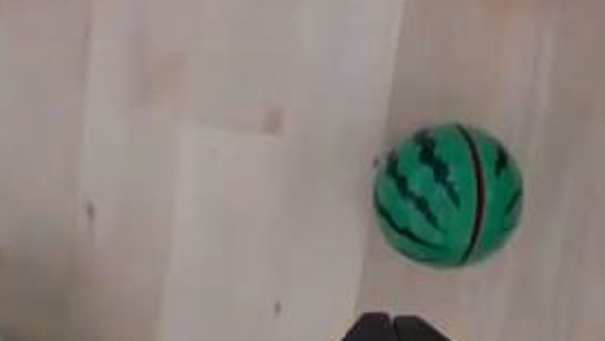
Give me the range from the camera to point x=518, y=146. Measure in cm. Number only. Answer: 33.4
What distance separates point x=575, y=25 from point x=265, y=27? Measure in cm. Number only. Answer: 14.2
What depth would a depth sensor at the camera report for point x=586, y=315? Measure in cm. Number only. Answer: 33.9
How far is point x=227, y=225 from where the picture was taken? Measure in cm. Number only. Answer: 34.5
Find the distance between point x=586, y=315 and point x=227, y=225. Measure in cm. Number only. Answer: 18.1
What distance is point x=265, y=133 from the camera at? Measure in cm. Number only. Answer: 34.0
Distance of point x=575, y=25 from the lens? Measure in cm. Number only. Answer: 32.7
